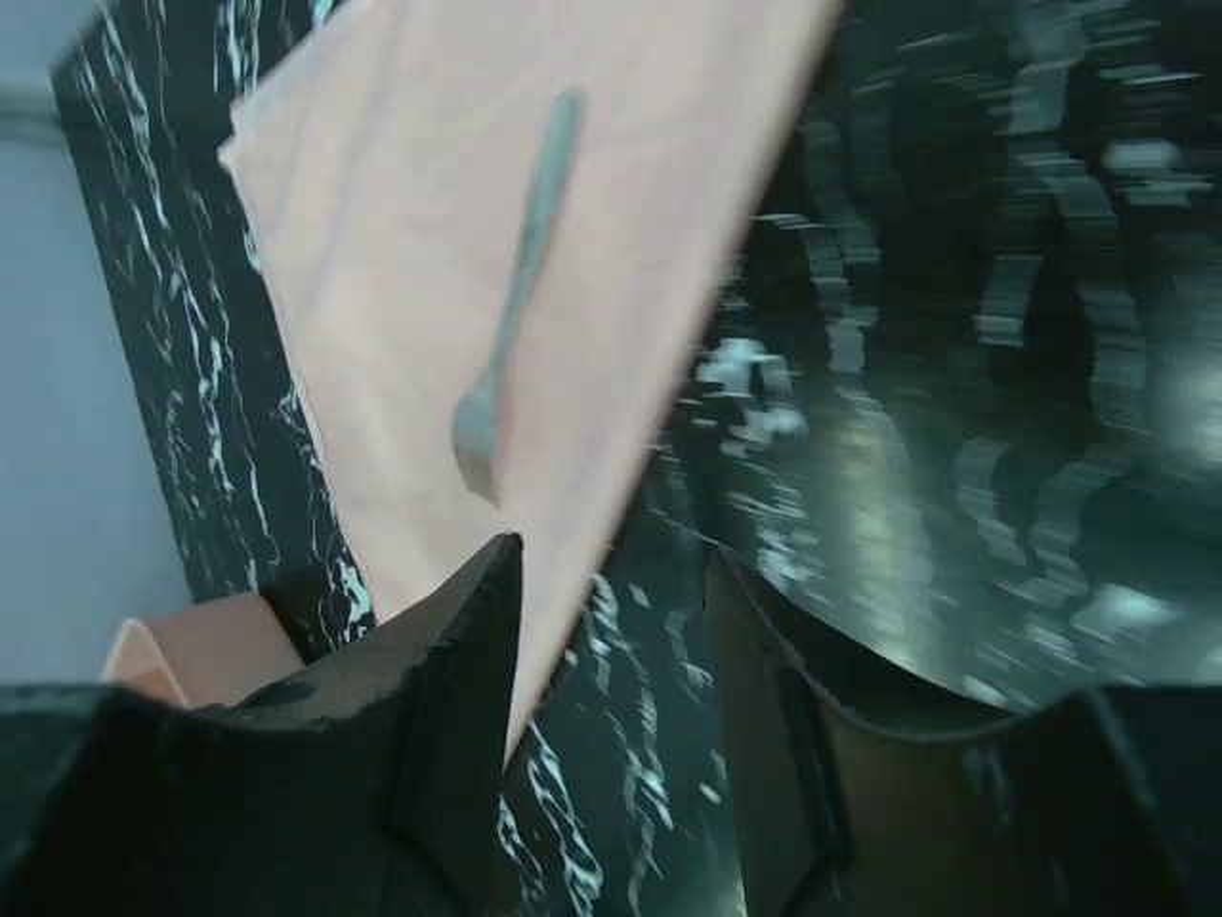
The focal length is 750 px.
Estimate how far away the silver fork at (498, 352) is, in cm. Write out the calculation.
True size ≈ 18.2 cm
Endpoints: (469, 488), (551, 111)
Apparent size = √((551 - 469)² + (488 - 111)²) = 386 px
Distance from the camera = focal length · true size / apparent size = 750 · 18.2 / 386 = 35.4 cm
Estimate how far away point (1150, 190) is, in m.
0.203
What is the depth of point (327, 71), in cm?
38.3
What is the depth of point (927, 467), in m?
0.253
